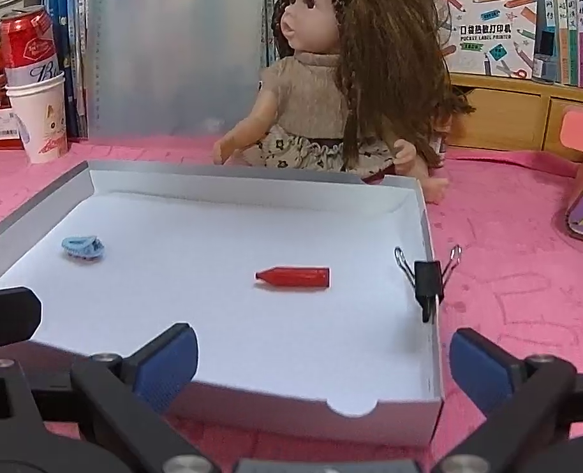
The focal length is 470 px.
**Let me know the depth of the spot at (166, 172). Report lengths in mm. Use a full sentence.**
In this image, the depth of the spot at (166, 172) is roughly 409 millimetres.

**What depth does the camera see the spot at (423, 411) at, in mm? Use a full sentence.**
The range from the camera to the spot at (423, 411) is 182 millimetres.

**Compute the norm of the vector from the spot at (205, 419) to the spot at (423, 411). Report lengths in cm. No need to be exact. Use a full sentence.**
The straight-line distance between the spot at (205, 419) and the spot at (423, 411) is 10 centimetres.

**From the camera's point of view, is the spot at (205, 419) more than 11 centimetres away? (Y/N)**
Y

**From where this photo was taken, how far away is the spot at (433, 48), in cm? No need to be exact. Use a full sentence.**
The distance from the camera to the spot at (433, 48) is 37 centimetres.

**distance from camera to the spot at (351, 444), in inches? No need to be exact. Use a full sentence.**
The spot at (351, 444) appears at a camera distance of 8 inches.

